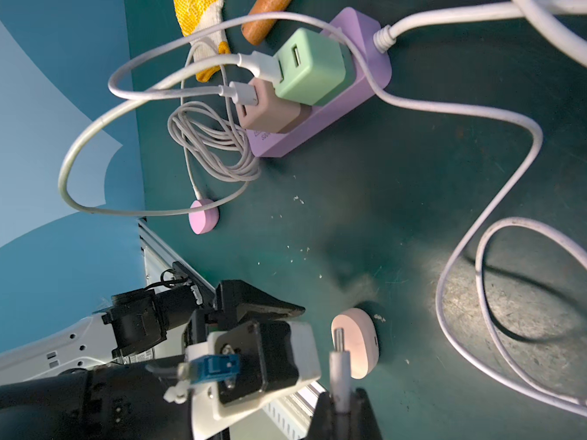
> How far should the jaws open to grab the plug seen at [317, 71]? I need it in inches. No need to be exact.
2 inches wide.
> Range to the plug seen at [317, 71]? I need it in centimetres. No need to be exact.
Looks like 19 centimetres.
